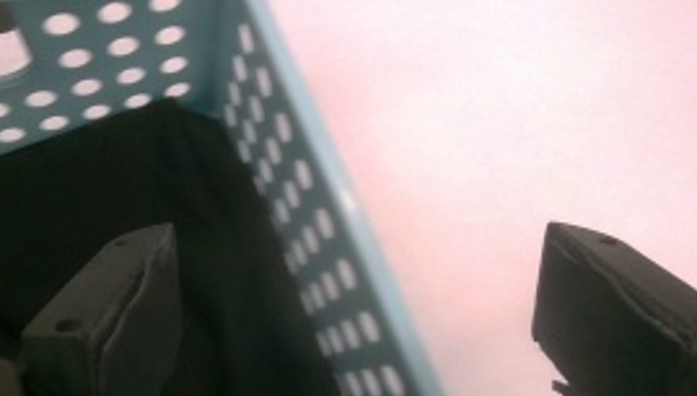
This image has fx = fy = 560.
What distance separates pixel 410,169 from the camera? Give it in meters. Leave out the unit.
0.246
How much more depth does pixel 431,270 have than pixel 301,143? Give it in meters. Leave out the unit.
0.085
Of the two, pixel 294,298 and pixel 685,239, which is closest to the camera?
pixel 294,298
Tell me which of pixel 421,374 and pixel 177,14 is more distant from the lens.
pixel 177,14
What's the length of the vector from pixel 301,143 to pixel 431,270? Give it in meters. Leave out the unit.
0.106
